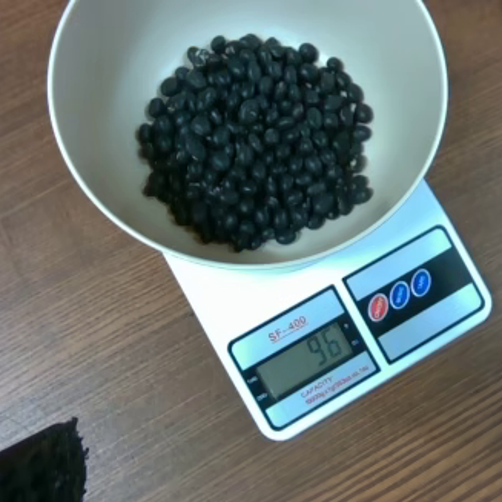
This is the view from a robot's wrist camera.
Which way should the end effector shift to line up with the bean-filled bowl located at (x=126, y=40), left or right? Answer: That's left.
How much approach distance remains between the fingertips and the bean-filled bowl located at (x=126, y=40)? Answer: Roughly 19.9 centimetres.
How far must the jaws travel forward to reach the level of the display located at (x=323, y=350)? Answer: Still 16.2 centimetres.
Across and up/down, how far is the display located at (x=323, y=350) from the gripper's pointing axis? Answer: Aligning the claw with the display located at (x=323, y=350) in the gripper's own frame takes 0.2 centimetres to the left and 8.7 centimetres down.
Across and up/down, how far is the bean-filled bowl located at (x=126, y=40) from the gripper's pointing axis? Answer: Go 9.8 centimetres to the left and 7.0 centimetres up.
